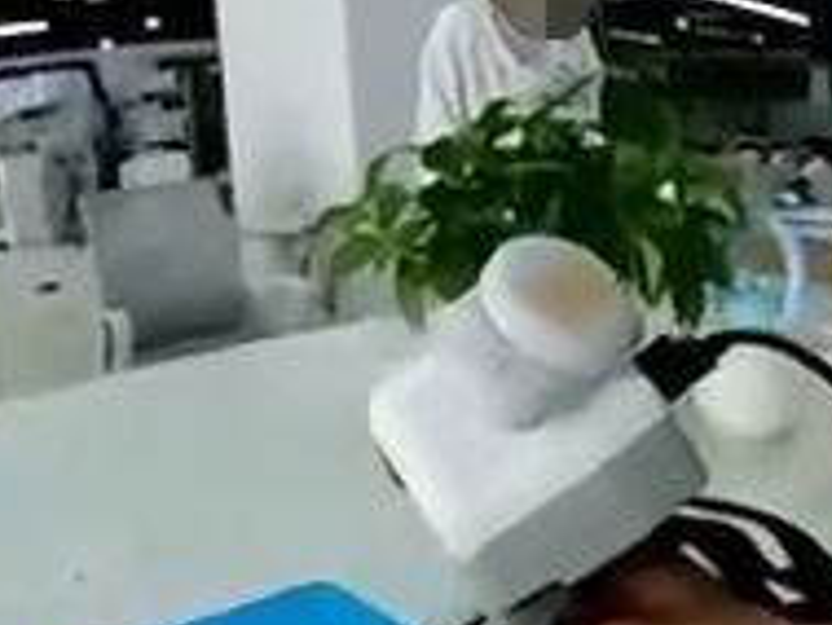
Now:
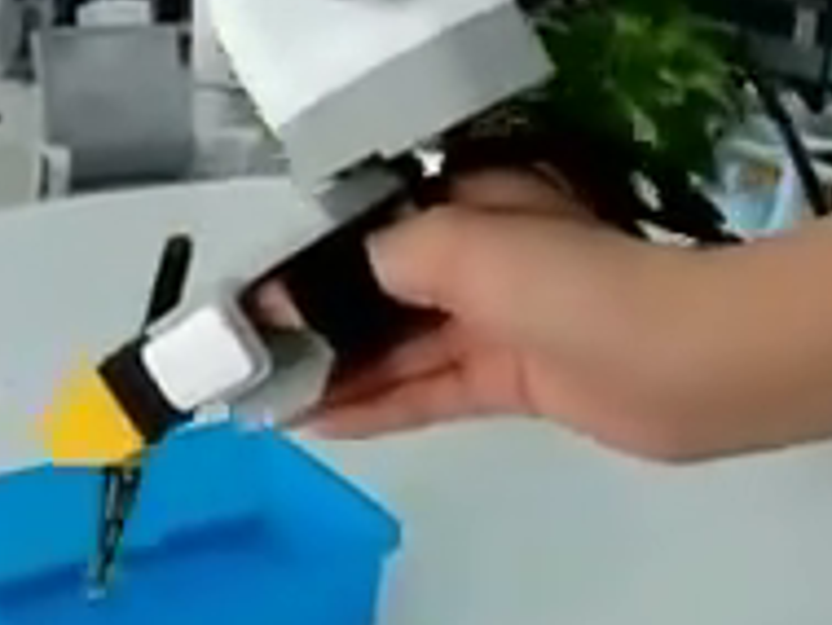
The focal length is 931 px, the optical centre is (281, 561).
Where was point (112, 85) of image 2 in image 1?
[161, 241]
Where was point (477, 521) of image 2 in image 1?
out of view
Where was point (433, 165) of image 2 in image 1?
moved
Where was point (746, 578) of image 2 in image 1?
out of view
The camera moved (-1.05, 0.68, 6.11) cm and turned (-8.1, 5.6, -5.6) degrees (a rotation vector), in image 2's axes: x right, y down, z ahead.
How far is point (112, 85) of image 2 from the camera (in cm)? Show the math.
In image 1: (161, 241)
Lens distortion: too large to triangulate
Estimated depth ~ 229.8 cm
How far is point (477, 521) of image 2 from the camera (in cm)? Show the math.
In image 1: out of view, so can't triangulate
Estimated depth ~ 47.5 cm
